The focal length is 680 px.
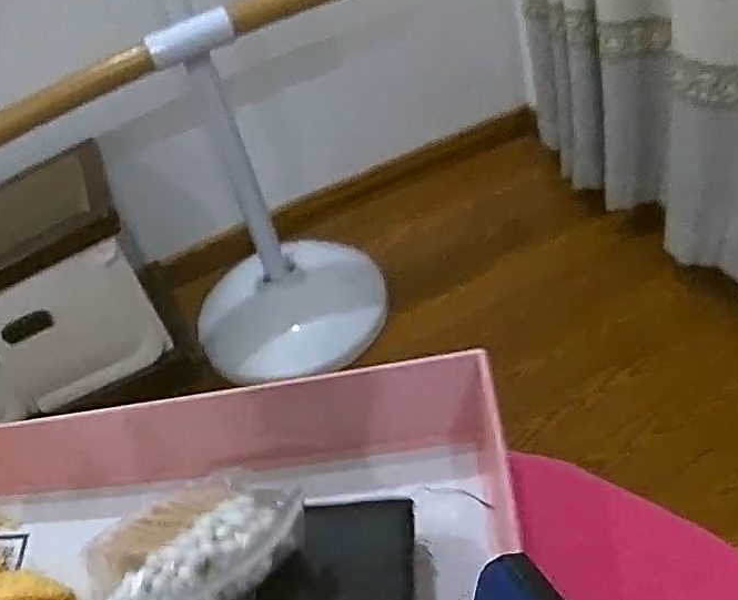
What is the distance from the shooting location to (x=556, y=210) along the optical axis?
1.56 metres

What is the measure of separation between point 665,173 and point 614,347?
15.67 inches

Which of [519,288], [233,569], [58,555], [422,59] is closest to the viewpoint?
[233,569]

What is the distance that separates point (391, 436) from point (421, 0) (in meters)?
1.44

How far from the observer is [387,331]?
1374 mm

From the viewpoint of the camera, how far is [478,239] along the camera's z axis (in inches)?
60.34

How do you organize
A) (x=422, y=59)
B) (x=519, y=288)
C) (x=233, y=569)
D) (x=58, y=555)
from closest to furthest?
(x=233, y=569), (x=58, y=555), (x=519, y=288), (x=422, y=59)

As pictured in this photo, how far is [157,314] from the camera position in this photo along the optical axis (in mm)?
1224

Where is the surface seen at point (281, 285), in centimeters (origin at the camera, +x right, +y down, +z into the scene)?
(-18.2, -3.0, 142.3)

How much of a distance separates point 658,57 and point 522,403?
69.6 centimetres

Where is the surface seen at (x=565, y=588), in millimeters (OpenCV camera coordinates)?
(75, 98, 223)

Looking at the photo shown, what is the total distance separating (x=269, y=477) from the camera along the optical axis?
27.4 cm

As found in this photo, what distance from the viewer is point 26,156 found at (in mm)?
1250

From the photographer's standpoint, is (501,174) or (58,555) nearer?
(58,555)

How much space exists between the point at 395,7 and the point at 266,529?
147.7 centimetres

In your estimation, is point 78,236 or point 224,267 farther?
point 224,267

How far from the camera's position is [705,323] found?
48.99 inches

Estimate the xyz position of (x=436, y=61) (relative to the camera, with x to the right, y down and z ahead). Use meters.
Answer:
(0.188, -0.578, 1.614)

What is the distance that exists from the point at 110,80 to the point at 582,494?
0.92 metres

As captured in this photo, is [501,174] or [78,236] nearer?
[78,236]

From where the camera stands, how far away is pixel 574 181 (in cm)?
156.3

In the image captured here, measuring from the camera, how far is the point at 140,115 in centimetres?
131.9

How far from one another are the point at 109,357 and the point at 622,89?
1.12 m
